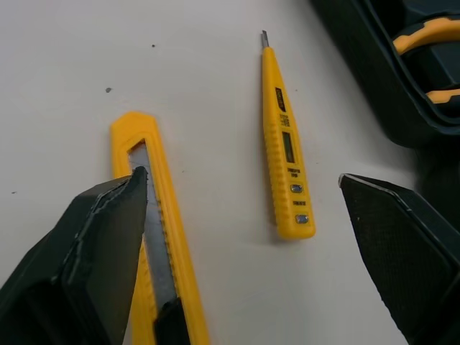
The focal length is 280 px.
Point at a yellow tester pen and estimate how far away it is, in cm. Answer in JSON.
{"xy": [286, 168], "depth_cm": 14.6}
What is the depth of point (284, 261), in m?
0.135
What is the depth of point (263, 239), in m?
0.139
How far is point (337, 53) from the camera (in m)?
0.196
